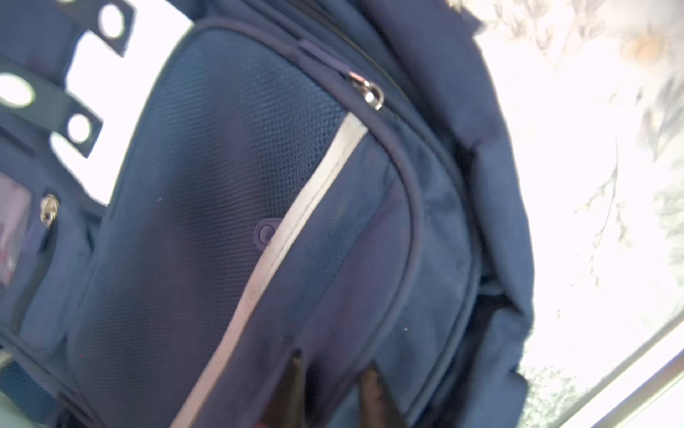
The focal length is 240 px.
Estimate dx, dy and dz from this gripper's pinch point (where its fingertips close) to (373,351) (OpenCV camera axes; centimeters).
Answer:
(1.5, -1.0, -1.2)

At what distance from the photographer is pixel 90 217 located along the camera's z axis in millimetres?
146

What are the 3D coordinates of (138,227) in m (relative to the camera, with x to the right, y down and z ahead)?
(-0.109, 0.001, 0.135)

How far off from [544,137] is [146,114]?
214 mm

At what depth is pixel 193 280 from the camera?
125 millimetres

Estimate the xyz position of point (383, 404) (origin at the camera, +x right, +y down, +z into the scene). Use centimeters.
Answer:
(1.4, 4.6, 6.6)

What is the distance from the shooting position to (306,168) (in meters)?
0.10

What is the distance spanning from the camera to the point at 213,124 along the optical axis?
0.11 m

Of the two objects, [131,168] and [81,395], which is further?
[81,395]

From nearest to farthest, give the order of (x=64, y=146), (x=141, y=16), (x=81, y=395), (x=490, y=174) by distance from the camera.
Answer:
(x=490, y=174) → (x=141, y=16) → (x=64, y=146) → (x=81, y=395)

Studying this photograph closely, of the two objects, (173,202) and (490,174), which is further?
(173,202)

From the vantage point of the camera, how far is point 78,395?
16.6cm

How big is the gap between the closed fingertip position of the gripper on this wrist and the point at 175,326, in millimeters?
93

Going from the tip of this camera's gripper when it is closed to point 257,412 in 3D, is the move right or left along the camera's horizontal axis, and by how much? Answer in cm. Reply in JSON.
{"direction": "left", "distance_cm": 3.4}

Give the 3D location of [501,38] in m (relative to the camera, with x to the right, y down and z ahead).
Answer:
(0.094, -0.097, 0.133)

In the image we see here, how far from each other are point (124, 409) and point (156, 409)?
3.0 cm

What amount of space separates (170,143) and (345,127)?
0.310ft

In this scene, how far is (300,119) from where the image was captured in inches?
3.77

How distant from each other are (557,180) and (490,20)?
0.09m

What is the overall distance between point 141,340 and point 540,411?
0.790 ft

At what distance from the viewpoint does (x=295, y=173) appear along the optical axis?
99 mm

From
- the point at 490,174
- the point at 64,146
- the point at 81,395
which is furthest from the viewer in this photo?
the point at 81,395

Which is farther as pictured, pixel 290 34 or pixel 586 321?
pixel 586 321

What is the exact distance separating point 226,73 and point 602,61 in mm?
188

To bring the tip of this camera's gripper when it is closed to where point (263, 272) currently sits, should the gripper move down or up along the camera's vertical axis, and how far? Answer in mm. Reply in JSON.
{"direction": "up", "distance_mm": 31}

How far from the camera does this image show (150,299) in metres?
0.14

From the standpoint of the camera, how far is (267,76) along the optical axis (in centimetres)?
10.0
